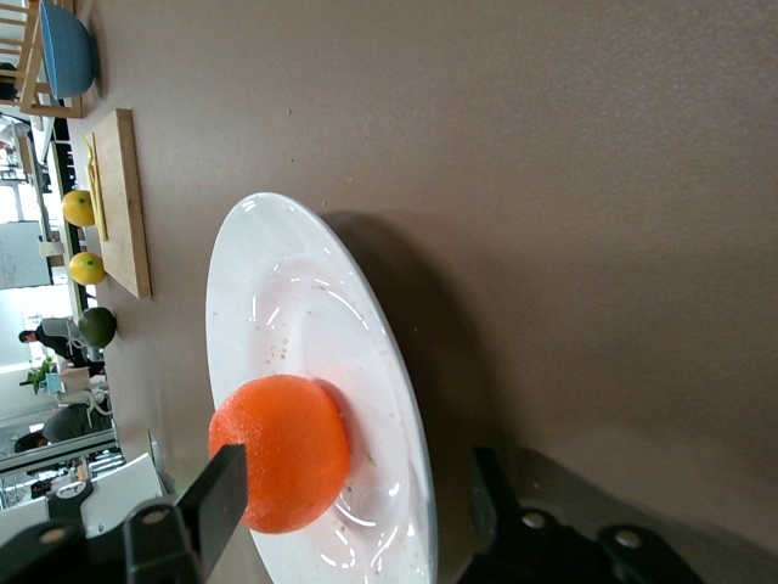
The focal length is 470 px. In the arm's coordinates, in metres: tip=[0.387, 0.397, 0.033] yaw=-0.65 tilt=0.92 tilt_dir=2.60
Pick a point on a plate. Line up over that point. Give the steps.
Plate: at (293, 307)
Where the gripper would land: (443, 430)
Error right in the picture: about -0.110 m
Error up in the picture: about 0.032 m
Picture right, in the arm's axes = (cos(yaw), sin(yaw)) = (cos(-0.65), sin(-0.65)) = (0.796, -0.605)
Picture up, in the arm's axes = (-sin(yaw), cos(yaw)) = (0.605, 0.796)
Move = error right * picture right + error up * picture up = -0.110 * (0.796, -0.605) + 0.032 * (0.605, 0.796) = (-0.068, 0.092) m
New position = tip + move = (0.387, 0.397) + (-0.068, 0.092) = (0.319, 0.489) m
Length of the move = sqrt((-0.068)^2 + 0.092^2) = 0.114 m
Lined up already (within 0.02 m)? 0.114 >= 0.02, so no
